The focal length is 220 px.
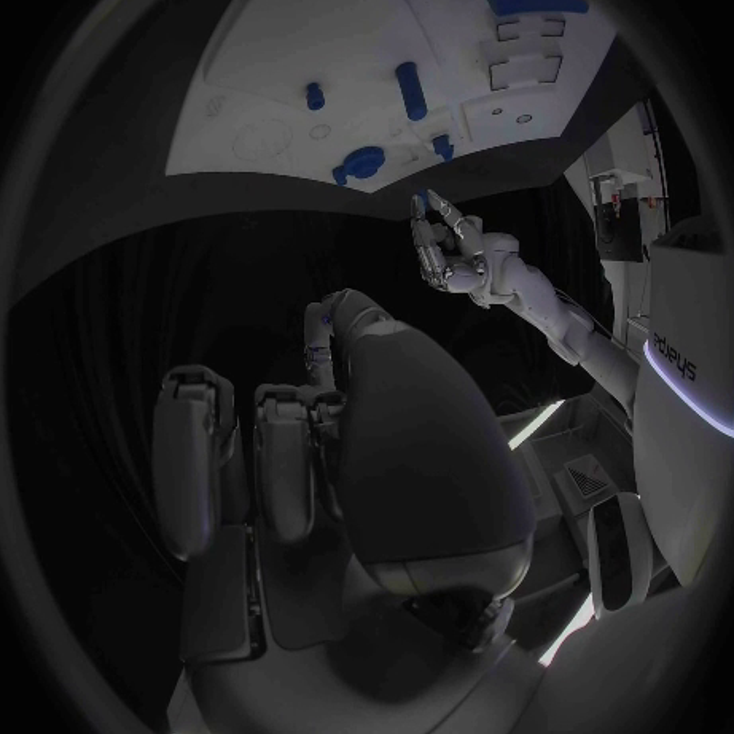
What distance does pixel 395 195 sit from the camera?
0.468 metres

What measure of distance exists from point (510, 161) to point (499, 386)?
3.984 ft

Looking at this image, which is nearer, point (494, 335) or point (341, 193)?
point (341, 193)

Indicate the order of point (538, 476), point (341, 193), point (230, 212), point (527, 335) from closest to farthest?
point (230, 212) < point (341, 193) < point (527, 335) < point (538, 476)

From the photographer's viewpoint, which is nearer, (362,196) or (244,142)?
(244,142)

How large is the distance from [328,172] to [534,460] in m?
3.248

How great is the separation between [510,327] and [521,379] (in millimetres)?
347

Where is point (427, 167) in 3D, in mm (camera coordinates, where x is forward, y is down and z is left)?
(334, -307, -118)

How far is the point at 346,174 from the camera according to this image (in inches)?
10.43

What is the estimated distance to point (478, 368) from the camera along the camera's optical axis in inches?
48.94

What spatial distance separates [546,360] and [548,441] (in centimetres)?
189.8

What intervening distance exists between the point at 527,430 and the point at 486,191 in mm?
1909

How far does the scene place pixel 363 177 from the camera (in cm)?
27.1

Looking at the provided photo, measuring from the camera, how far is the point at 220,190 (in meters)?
0.197

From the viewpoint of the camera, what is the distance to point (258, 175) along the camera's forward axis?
0.690ft

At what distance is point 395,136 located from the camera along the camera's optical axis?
214mm

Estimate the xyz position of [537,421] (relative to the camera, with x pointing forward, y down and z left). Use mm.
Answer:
(1705, 437, -1693)

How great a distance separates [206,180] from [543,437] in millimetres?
3520

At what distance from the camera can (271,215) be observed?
335mm

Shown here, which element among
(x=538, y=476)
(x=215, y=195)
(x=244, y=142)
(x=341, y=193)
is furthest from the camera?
(x=538, y=476)

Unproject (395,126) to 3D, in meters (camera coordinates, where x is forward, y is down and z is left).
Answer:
(0.194, -0.234, -0.036)

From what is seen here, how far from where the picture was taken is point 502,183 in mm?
461
